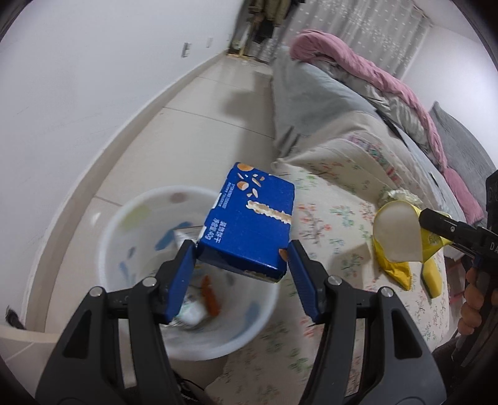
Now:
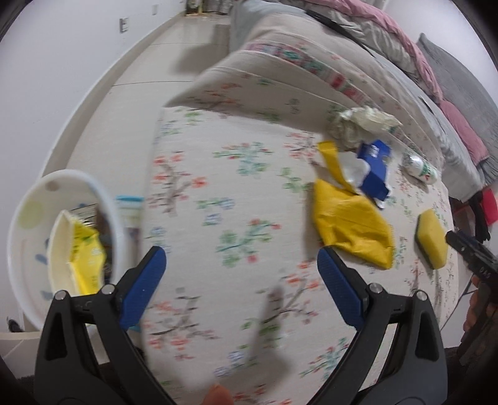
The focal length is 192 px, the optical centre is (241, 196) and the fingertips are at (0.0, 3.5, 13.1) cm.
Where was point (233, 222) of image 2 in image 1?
[345, 253]
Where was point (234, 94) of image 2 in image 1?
[337, 170]
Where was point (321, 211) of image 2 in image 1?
[381, 251]
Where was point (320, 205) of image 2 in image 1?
[380, 248]
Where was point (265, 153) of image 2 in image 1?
[351, 214]
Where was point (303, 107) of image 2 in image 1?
[370, 186]
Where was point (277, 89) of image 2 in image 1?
[360, 172]
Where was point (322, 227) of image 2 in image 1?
[382, 260]
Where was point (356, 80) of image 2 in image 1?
[400, 170]
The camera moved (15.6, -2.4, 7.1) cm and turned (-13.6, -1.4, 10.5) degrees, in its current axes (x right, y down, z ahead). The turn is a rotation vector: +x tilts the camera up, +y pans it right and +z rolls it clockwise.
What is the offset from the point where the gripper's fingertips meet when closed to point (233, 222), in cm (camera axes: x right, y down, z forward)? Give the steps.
Same point in image 1: (345, 253)
Lens distortion: too large to triangulate
Estimated depth ≈ 15.2 cm
Right of the camera = (x − centre x) × depth / focal length = (233 − 241) × 15.2 / 192 = -0.6 cm
Down from the camera = (y − centre y) × depth / focal length = (222 − 196) × 15.2 / 192 = 2.1 cm
From the fingertips = (right, down, depth) − fingertips = (-0.6, 2.1, 15.2) − (0.0, 3.5, 13.1) = (-0.6, -1.4, 2.1) cm
Would the fingertips close on that exact spot? no
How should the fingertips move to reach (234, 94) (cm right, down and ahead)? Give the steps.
Same point in image 1: (337, 170)
Lens distortion: too large to triangulate
Estimated depth ≈ 19.1 cm
Right of the camera ≈ -0.7 cm
Down from the camera ≈ -11.2 cm
From the fingertips = (right, down, depth) − fingertips = (-0.7, -11.2, 19.1) − (0.0, 3.5, 13.1) = (-0.7, -14.7, 6.0) cm
Would the fingertips close on that exact spot? no
